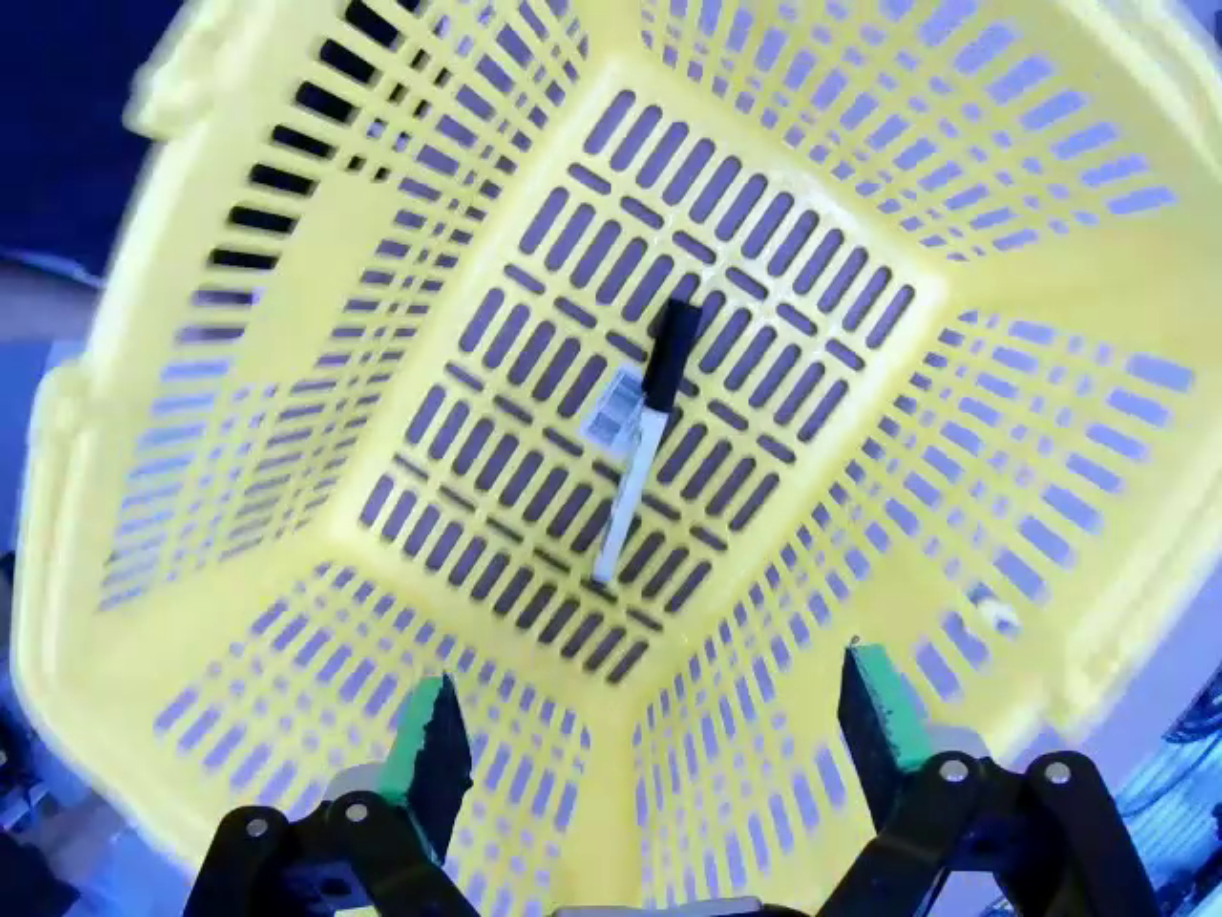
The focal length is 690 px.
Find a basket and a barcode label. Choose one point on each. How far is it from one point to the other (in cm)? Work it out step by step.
Basket: pixel (325, 459), depth ~ 29.4 cm
Barcode label: pixel (608, 428), depth ~ 31.4 cm
Offset in the image plane ~ 12.8 cm
Depth offset = 31.4 - 29.4 = 2.0 cm
Distance = sqrt(offset in the image plane**2 + depth offset**2) = sqrt(12.8**2 + 2.0**2) = 13.0 cm
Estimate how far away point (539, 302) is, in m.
0.302
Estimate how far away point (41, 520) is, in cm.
14.9
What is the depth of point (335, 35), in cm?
13.4
